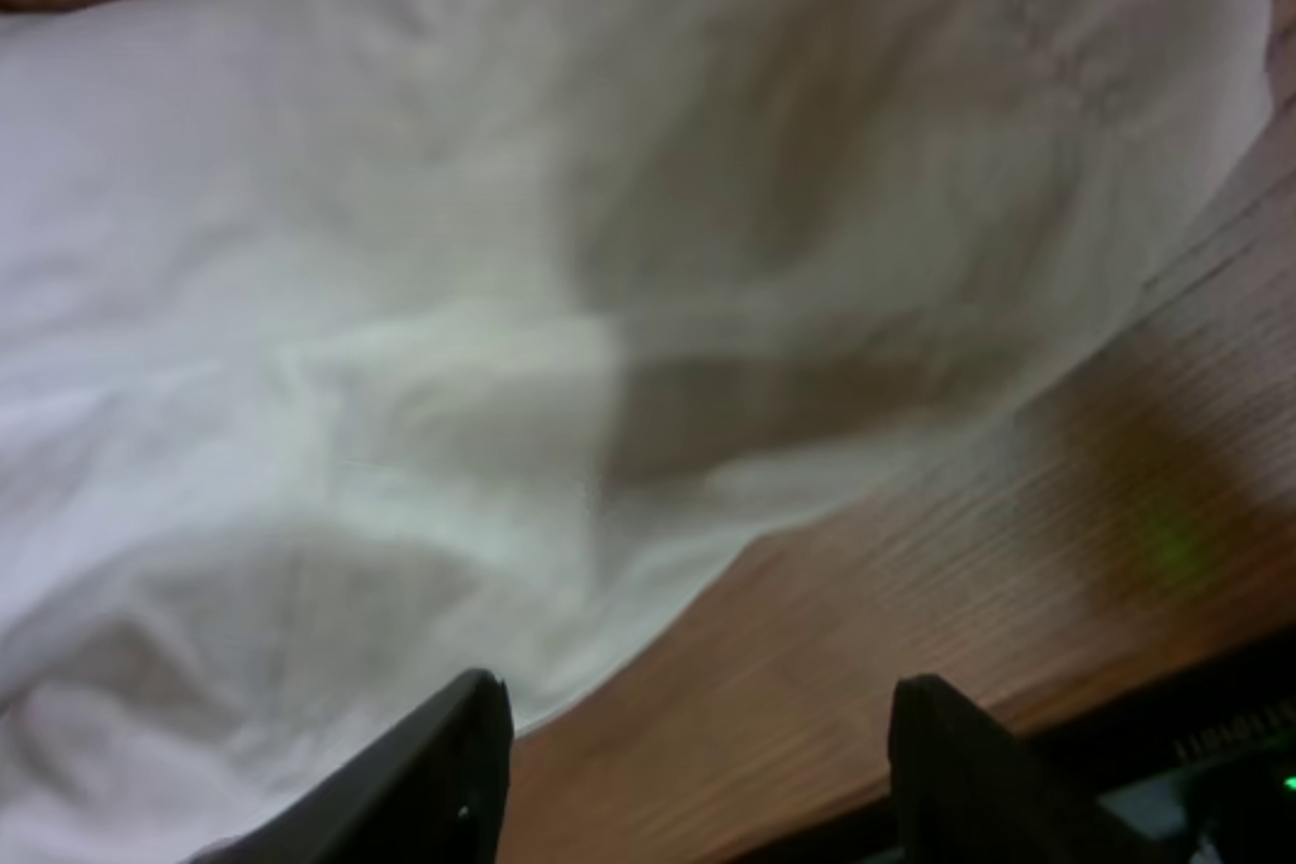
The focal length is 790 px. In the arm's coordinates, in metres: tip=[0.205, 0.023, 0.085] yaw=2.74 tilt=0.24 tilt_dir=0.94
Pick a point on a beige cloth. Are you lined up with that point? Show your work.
Beige cloth: at (466, 295)
Spot straight below the gripper: (725, 313)
Error right in the picture ≈ -0.058 m
Error up in the picture ≈ 0.003 m
Picture right, in the arm's axes = (cos(yaw), sin(yaw)) = (cos(2.74), sin(2.74)) = (-0.920, 0.391)
Picture up, in the arm's axes = (-sin(yaw), cos(yaw)) = (-0.391, -0.920)
Move = error right × picture right + error up × picture up = -0.058 × (-0.920, 0.391) + 0.003 × (-0.391, -0.920) = (0.052, -0.025) m
Goal = tip + move = (0.205, 0.023) + (0.052, -0.025) = (0.257, -0.002) m
Distance to move = √(0.052² + (-0.025)²) = 0.058 m
Lined up (within 0.02 m)? 0.058 ≥ 0.02, so no
